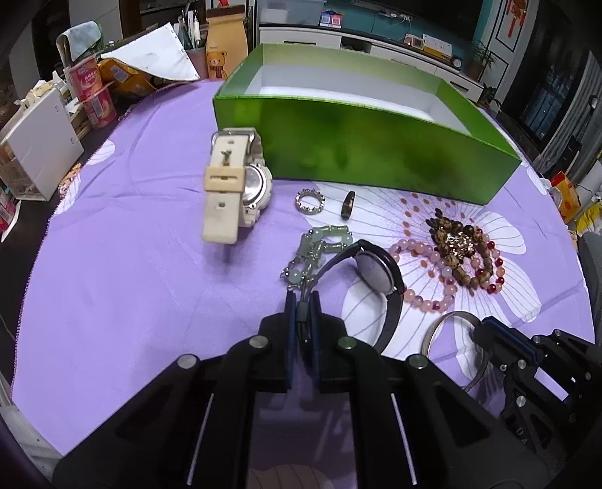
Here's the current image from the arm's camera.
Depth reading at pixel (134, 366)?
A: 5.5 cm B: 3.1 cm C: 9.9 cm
C
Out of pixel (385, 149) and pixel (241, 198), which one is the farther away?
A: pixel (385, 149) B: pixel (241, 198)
A
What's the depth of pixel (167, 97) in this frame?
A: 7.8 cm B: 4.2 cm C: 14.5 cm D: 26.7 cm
D
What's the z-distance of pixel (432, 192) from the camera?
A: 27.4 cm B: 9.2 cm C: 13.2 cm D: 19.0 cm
D
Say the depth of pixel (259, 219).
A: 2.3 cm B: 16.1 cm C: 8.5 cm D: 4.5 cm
B
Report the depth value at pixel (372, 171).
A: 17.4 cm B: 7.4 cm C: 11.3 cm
A
